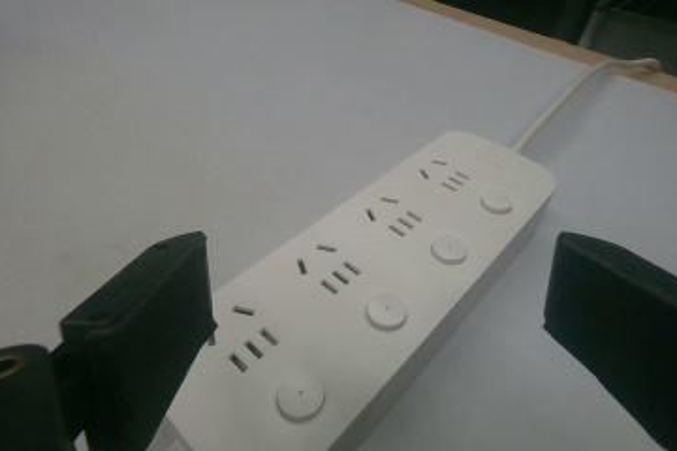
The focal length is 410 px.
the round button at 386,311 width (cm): 1.4
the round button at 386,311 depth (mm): 146
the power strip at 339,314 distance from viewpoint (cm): 14.6
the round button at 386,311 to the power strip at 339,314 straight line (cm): 1.7
